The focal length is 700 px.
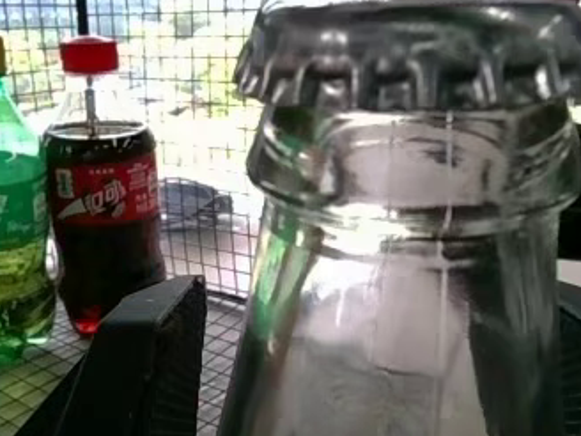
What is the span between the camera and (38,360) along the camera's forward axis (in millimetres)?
368

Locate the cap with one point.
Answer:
(418, 52)

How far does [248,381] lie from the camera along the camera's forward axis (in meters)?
0.074

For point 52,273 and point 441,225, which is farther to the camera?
point 52,273

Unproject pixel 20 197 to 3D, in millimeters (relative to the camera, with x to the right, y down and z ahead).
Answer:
(-130, -10, 339)

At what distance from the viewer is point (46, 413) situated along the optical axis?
0.228 feet

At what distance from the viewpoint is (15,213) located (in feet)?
1.107

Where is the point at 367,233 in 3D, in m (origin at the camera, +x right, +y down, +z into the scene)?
(0.008, 0.002, 0.071)

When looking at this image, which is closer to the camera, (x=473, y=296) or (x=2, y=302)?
(x=473, y=296)

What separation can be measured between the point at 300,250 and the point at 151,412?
0.023 m

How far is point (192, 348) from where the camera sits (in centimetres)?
8.6

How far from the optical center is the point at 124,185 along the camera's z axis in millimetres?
371

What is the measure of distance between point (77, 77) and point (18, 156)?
0.182ft

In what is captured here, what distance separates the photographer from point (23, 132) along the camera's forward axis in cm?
35.0

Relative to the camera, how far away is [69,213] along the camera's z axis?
36.8 cm

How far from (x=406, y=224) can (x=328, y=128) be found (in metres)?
0.012
